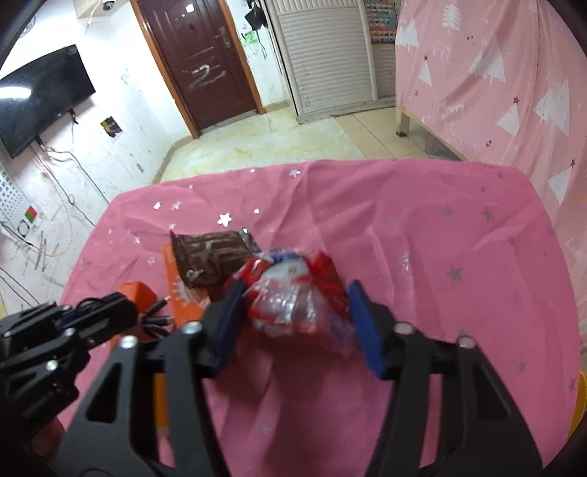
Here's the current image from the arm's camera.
Depth order question: does the tabletop seen at 422,226 come after the red wrapper seen at 298,298 going away from the camera? Return a boolean.
True

In terms of distance to the camera, which is greater: the surface at 249,131 or the surface at 297,225?
surface at 249,131

How far does the surface at 156,284 lie from the point of view of this shot? Use m. Number only.
0.160

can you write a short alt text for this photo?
a black robotic gripper reaches towards a few crinkly packets on a star-patterned surface in a room.

How far do you reckon the tabletop seen at 422,226 is from the surface at 241,141? Use m. Number only.
2.070

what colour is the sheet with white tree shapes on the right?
it's pink.

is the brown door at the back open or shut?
it looks shut

